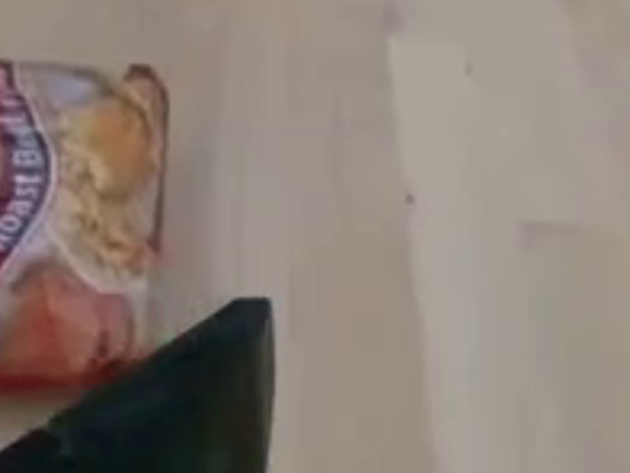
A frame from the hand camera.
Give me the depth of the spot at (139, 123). ~35.7cm
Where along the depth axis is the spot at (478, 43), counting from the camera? ~46.0cm
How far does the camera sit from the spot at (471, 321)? ~37.1cm
